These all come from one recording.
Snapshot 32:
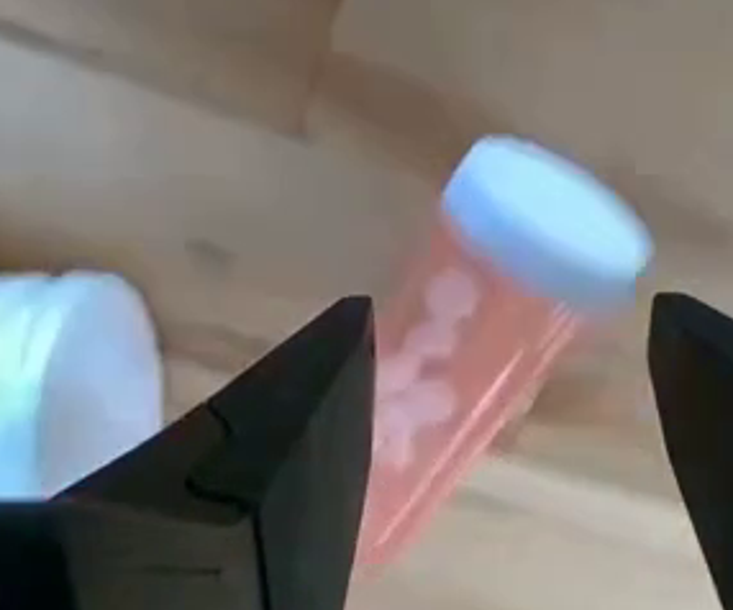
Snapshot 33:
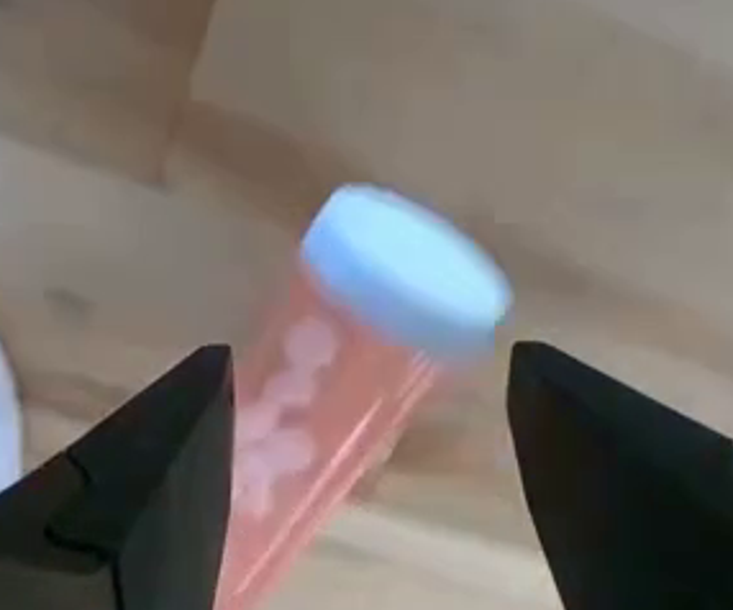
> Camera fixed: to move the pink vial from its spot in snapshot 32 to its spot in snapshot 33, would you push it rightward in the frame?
no
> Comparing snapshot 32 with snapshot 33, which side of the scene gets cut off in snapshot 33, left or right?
left
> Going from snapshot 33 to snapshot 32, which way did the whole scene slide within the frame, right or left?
right
